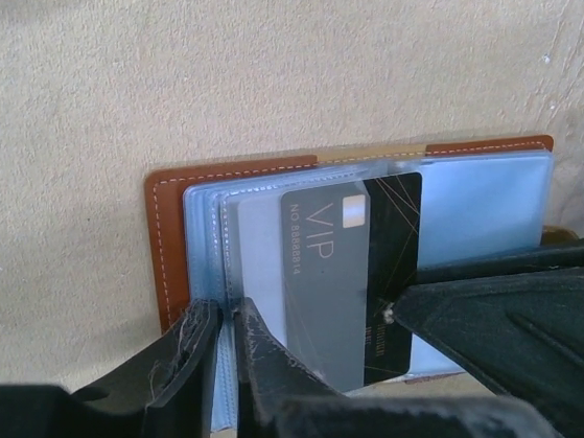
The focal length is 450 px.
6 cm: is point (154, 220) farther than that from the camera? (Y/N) Y
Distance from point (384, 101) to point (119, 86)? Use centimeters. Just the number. 8.9
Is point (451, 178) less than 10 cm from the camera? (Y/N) N
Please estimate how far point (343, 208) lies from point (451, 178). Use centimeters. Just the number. 4.6
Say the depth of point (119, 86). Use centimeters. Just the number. 12.6
